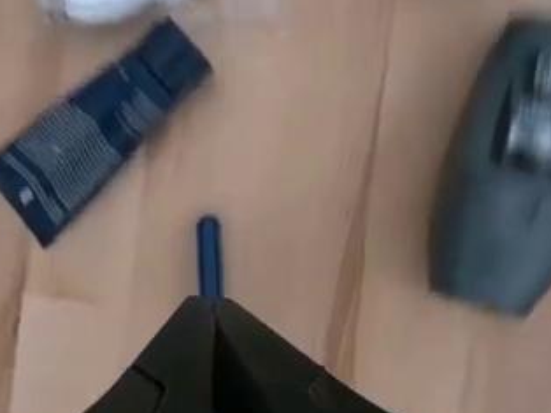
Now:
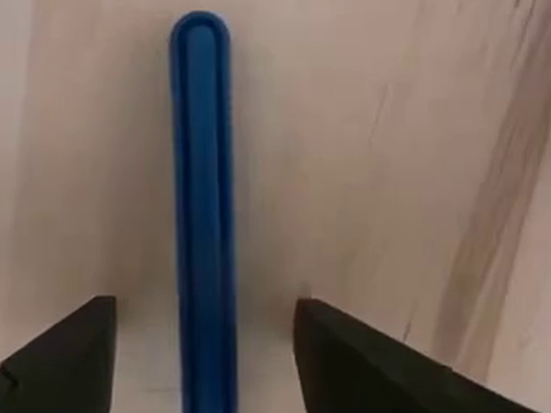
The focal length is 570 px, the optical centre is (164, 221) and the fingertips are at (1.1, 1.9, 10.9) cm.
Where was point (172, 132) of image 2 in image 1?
[196, 265]
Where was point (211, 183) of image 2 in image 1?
[213, 285]
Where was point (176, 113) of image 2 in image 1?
[198, 256]
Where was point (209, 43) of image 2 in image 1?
[211, 227]
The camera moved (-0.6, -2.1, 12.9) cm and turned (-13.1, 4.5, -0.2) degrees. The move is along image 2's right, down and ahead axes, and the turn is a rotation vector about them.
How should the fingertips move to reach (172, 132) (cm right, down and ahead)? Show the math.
Match in image 1: (196, 265)
Lens distortion: small, but the shift is too small to rely on once the turn is undone
Estimated depth ≈ 9.6 cm
Right of the camera = (x − centre x) × depth ÷ focal length = (172 − 164) × 9.6 ÷ 570 = 0.1 cm
Down from the camera = (y − centre y) × depth ÷ focal length = (132 − 221) × 9.6 ÷ 570 = -1.5 cm
From the fingertips = (right, down, depth) − fingertips = (0.1, -1.5, 9.6) − (1.1, 1.9, 10.9) = (-1.0, -3.4, -1.3) cm
Would the fingertips close on that exact spot? no
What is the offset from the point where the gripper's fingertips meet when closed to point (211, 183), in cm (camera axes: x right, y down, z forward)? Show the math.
Match in image 1: (213, 285)
Lens distortion: small
With the camera's turn undone = (213, 285) rotated by (13.1, -4.5, 0.2) degrees = (168, 154)
Shift in x = 168 − 211 = -43 px
Pixels from centre = 168 − 164 = 4 px
Depth = (focal length × move right − pixels from centre × move ahead) ÷ shift = (570 × (-0.6) − 4 × 12.9) ÷ (-43) = (-342 − 51.6) ÷ (-43) = -393.6 ÷ (-43) = 9.2 cm
Right of the camera = (x − centre x) × depth ÷ focal length = (211 − 164) × 9.2 ÷ 570 = 0.8 cm
Down from the camera = (y − centre y) × depth ÷ focal length = (183 − 221) × 9.2 ÷ 570 = -0.6 cm
From the fingertips = (right, down, depth) − fingertips = (0.8, -0.6, 9.2) − (1.1, 1.9, 10.9) = (-0.3, -2.5, -1.7) cm
Would the fingertips close on that exact spot? no
